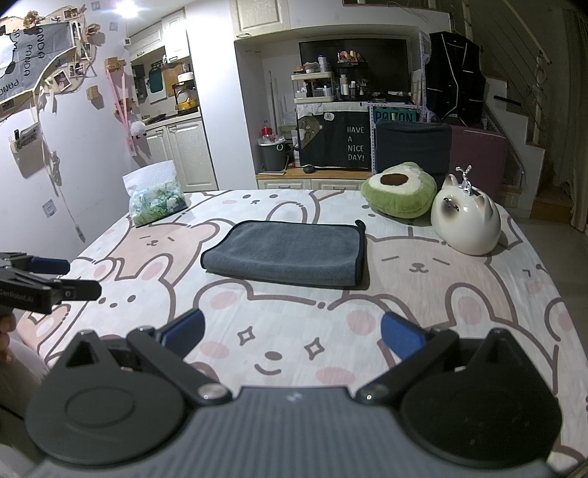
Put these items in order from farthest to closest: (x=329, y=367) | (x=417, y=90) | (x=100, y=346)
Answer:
(x=417, y=90) → (x=329, y=367) → (x=100, y=346)

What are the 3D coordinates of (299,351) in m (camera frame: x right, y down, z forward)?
(0.008, 0.136, 0.350)

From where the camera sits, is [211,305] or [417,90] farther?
[417,90]

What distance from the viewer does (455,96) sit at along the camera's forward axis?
148.0 centimetres

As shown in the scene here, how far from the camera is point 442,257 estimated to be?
46.7 cm

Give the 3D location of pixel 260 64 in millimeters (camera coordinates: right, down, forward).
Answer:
(-312, -1740, 2129)

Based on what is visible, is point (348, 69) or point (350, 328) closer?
point (350, 328)

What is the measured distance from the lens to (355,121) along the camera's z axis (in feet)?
6.41

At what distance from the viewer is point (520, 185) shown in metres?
1.69

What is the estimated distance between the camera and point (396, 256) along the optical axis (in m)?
0.49

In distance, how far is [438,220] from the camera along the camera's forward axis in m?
0.51

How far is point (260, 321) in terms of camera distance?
0.40 meters

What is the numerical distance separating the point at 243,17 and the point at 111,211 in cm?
175.1

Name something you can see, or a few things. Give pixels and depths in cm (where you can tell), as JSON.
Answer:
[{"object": "glaring white ceiling lamp", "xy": [126, 7]}, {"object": "glossy cream cat-shaped ceramic jar", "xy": [466, 220], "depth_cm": 43.5}, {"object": "avocado cushion", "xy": [398, 193], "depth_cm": 54.1}]

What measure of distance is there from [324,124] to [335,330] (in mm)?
2036

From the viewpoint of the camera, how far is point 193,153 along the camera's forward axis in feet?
7.96

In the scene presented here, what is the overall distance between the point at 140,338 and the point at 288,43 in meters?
2.68

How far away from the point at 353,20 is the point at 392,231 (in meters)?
1.82
